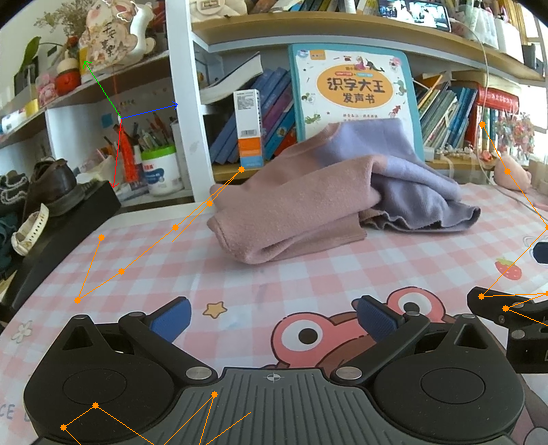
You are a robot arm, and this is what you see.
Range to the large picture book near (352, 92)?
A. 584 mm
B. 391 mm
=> B
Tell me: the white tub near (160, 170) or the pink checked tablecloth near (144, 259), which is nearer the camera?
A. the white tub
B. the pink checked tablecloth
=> B
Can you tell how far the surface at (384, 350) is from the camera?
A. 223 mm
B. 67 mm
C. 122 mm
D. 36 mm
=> B
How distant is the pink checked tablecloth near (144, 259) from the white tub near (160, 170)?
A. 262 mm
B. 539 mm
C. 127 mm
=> A
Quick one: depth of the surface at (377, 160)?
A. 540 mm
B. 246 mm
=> B
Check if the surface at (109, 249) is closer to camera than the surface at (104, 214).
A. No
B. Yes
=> B
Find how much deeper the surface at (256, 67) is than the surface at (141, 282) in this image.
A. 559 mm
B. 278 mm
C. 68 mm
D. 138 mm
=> D
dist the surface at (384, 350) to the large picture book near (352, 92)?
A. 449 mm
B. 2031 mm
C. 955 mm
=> A
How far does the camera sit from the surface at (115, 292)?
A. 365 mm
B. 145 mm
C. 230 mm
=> C
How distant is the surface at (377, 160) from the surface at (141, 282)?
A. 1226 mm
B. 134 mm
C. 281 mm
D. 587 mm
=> C
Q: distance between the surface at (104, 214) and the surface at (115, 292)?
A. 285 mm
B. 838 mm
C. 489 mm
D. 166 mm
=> A
